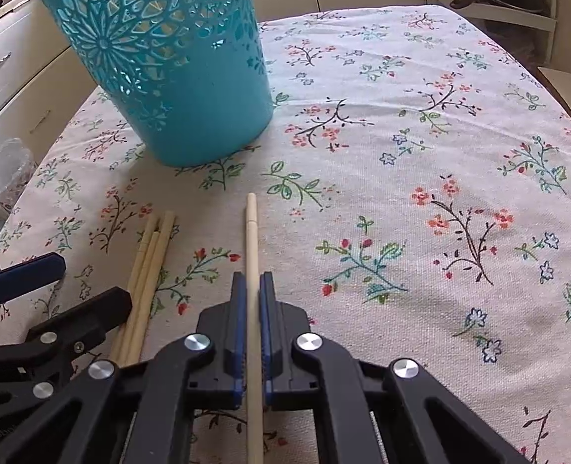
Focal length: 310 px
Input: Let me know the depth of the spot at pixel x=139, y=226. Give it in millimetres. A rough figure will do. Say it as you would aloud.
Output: One hundred seventy-one millimetres.
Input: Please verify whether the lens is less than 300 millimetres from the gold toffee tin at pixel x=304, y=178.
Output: Not in this picture.
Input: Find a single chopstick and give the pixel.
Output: x=252, y=233
